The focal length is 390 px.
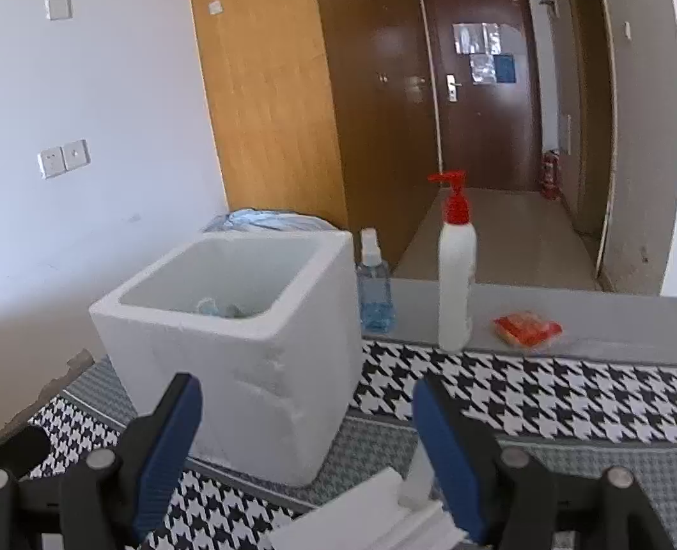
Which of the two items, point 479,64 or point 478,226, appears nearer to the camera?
point 478,226

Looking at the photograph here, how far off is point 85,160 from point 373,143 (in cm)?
127.4

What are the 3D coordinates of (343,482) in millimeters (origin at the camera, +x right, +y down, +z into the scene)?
(7, 172, 294)

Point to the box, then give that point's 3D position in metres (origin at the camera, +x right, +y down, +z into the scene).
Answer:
(235, 348), at (-0.062, 0.044, 0.229)

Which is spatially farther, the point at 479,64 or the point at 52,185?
the point at 479,64

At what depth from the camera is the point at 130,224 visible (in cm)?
124.8

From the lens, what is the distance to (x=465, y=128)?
3.45 metres

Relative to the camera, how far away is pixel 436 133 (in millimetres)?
3546

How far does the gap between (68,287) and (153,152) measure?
0.60 metres

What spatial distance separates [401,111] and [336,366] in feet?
7.50

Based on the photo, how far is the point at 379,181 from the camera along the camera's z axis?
1.92 m

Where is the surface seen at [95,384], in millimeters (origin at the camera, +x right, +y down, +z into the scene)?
(-318, 146, 432)

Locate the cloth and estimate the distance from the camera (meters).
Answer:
[362,540], 0.238 meters

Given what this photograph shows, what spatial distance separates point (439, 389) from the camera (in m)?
0.11

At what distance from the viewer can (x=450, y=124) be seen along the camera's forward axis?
11.430ft

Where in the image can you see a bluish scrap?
[222, 306]

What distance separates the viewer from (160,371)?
10.48 inches

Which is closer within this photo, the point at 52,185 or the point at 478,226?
the point at 52,185

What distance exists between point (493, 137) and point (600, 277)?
2028mm

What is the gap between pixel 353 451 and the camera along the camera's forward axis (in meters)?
0.32
